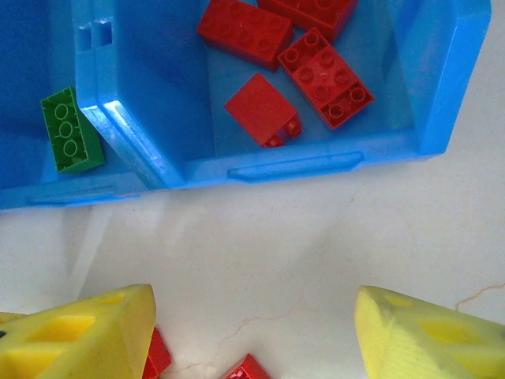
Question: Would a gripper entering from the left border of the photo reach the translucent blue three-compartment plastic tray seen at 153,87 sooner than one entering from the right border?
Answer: yes

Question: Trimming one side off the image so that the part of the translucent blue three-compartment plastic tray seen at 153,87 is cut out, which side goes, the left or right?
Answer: left

